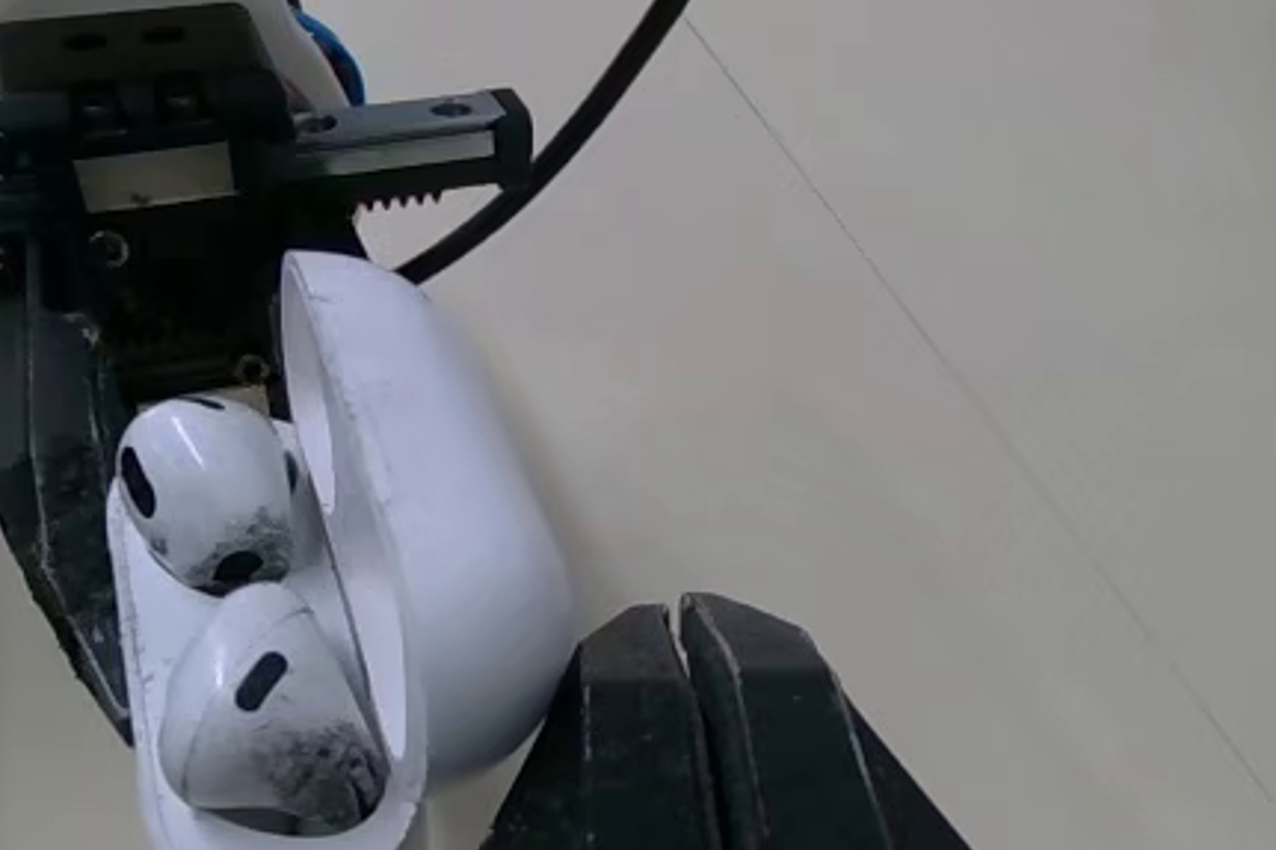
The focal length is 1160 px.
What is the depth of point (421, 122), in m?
0.165
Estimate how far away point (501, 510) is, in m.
0.081
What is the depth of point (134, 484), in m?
0.094
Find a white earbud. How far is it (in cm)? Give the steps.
Pixel: (267, 741)
Opposite edges: (206, 628), (309, 834)
Span in the image = √((309 - 206)² + (834 - 628)²) = 230 px
True span ≈ 1.6 cm
Depth = focal length × true span / span in the image = 1160 × 1.6 / 230 = 8.1 cm
